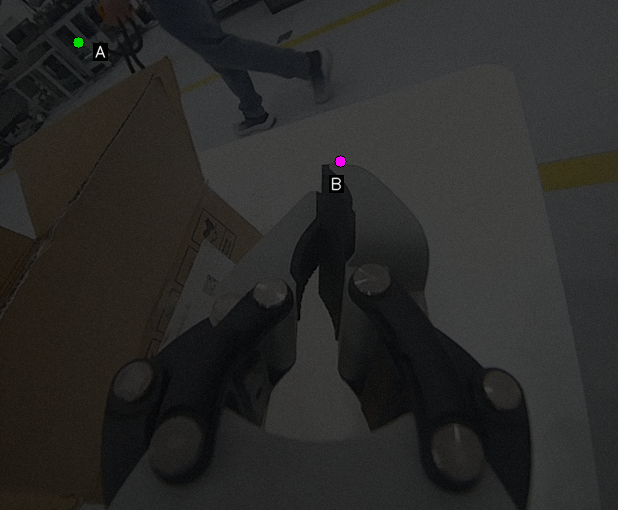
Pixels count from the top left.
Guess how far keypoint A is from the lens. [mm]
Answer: 3847 mm
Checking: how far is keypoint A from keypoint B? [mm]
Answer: 4796 mm
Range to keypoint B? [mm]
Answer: 499 mm
